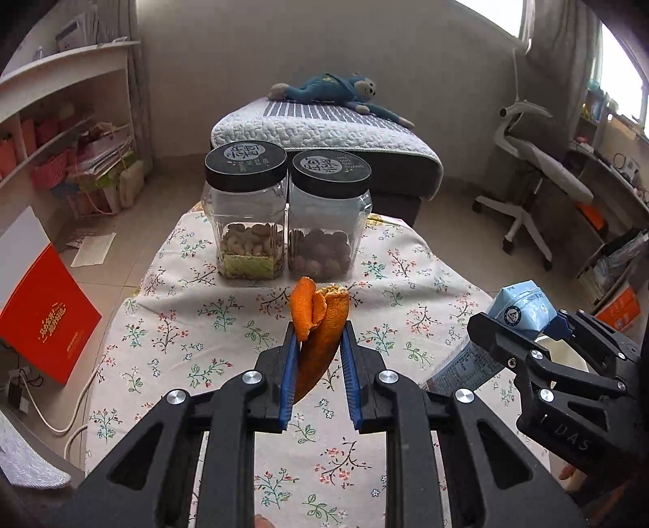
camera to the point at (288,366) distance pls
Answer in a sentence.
Along the camera's viewing axis, the point at (288,366) is 3.5 in out.
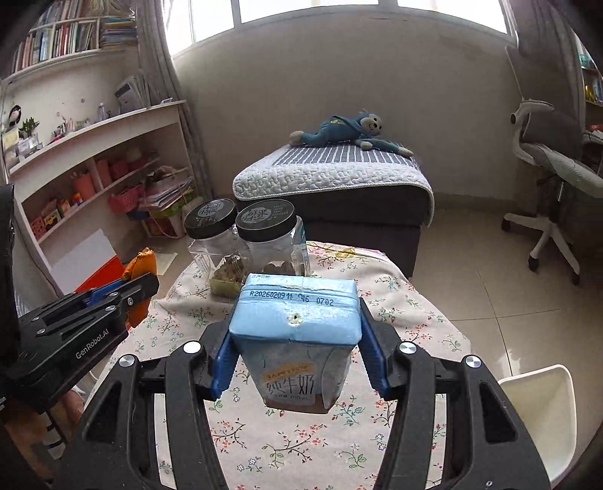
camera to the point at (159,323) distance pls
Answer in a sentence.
Along the camera's viewing axis, the point at (159,323) is 14.8 in out.
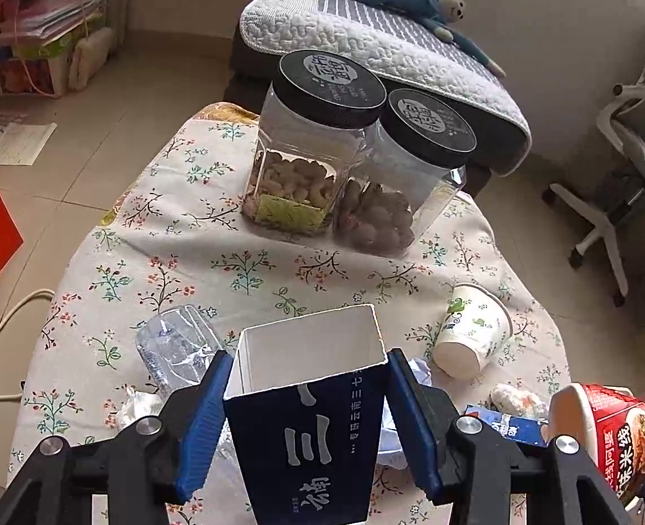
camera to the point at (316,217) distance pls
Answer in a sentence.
Along the camera's viewing axis, the point at (316,217) is 13.5 in out.
